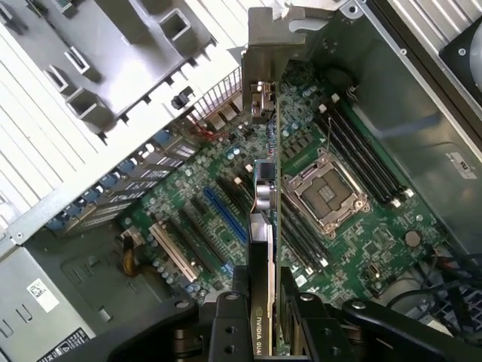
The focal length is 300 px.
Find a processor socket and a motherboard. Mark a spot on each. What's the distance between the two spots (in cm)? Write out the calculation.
Processor socket: at (324, 190), depth ≈ 37.4 cm
Motherboard: at (357, 228), depth ≈ 37.6 cm
Offset in the image plane ≈ 6.4 cm
Depth offset = 37.6 − 37.4 = 0.2 cm
Total distance = √(offset in the image plane² + depth offset²) = √(6.4² + 0.2²) = 6.4 cm
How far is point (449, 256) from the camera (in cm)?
37.8
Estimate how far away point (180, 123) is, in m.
0.273
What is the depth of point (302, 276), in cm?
37.8
